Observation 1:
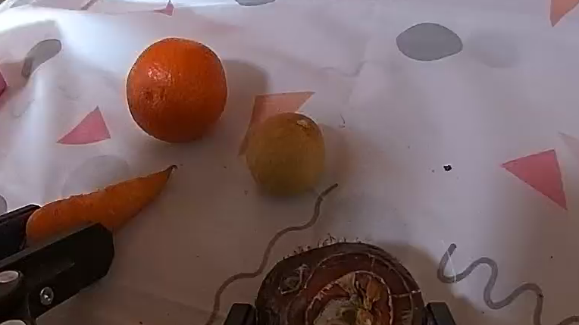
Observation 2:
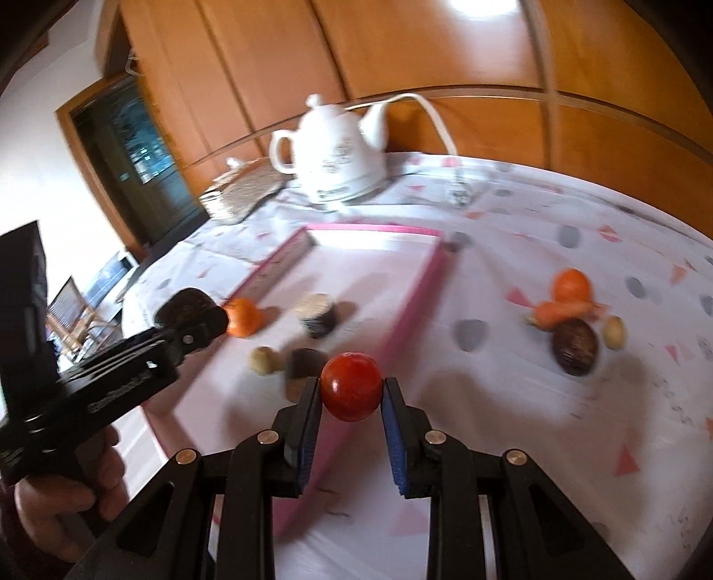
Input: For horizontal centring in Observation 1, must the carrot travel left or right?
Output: right
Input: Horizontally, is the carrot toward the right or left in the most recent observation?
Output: right
